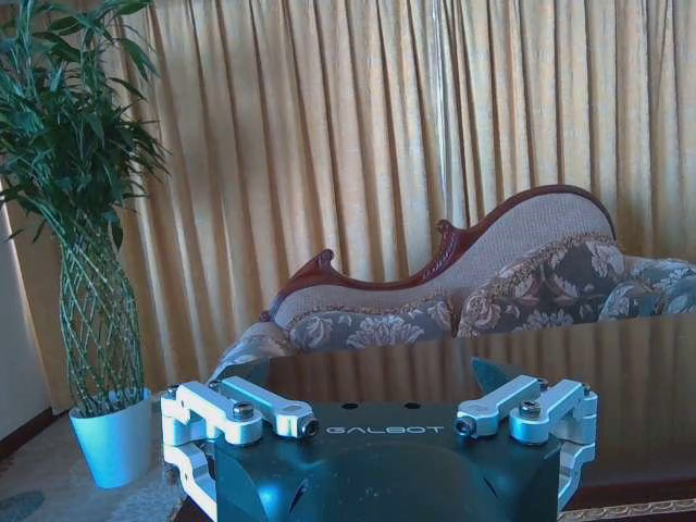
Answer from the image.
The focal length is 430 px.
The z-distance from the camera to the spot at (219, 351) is 2.6 m.
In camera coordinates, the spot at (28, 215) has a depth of 2.4 m.
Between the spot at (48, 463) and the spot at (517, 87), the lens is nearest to the spot at (48, 463).
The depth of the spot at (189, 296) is 2.5 m.
